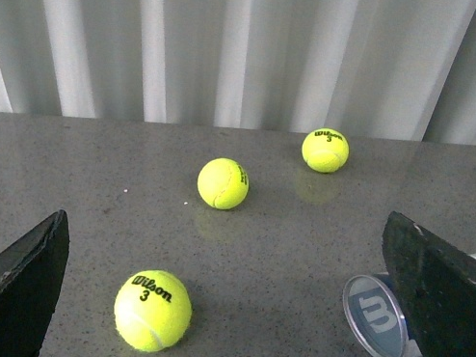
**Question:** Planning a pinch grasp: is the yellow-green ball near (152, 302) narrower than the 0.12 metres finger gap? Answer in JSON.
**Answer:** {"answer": true}

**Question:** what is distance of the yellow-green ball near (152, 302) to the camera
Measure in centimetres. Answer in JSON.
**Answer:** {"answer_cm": 31.9}

